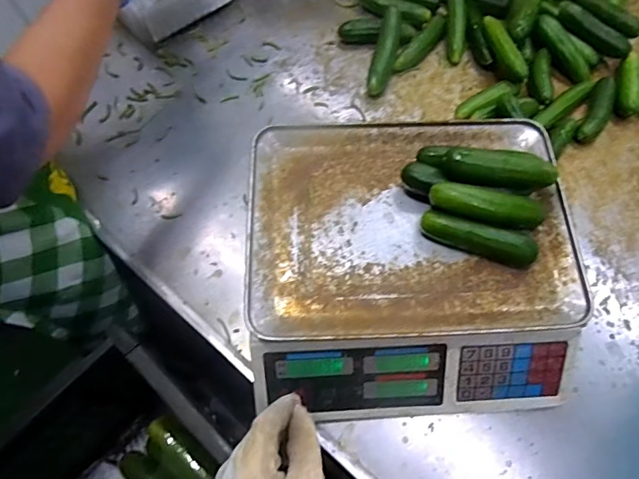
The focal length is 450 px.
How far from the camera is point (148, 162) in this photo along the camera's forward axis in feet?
2.109

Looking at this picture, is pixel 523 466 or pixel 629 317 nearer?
pixel 523 466

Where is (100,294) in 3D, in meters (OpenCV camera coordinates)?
(-0.302, 0.077, 0.647)

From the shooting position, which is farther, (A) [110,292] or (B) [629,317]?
(A) [110,292]

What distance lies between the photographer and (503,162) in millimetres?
430

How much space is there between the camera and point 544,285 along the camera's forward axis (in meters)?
0.437

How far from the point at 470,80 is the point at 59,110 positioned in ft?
1.849

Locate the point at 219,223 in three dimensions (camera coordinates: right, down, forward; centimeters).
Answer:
(-12.8, -2.0, 59.3)

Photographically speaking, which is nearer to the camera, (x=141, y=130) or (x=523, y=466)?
(x=523, y=466)

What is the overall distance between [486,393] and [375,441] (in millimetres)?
129

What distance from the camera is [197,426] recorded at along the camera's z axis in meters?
0.416

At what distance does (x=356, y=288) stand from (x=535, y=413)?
25.8 cm

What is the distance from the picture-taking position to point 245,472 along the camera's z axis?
12.91 inches

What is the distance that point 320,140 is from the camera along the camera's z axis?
51.0cm

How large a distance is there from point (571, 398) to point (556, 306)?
14.8 cm

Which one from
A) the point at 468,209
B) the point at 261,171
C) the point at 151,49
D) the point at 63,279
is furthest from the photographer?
the point at 151,49

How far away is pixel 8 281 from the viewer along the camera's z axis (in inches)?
20.27

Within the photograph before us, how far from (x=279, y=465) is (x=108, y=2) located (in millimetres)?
472

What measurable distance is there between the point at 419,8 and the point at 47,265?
26.00 inches

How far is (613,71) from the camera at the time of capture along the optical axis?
0.703 meters

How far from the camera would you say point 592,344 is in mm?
520

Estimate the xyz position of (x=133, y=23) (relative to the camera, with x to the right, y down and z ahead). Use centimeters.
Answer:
(-28.2, -33.1, 70.8)

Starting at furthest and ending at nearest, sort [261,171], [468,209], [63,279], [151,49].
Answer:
[151,49]
[63,279]
[261,171]
[468,209]
